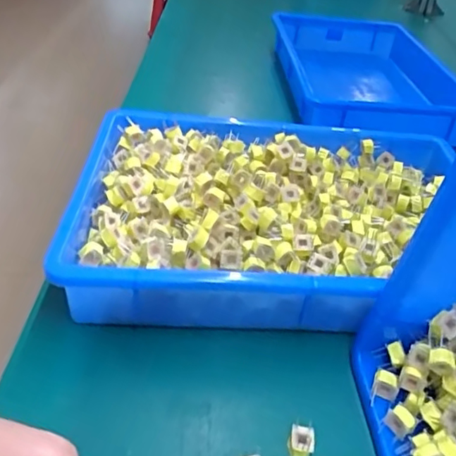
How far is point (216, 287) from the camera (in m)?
0.443
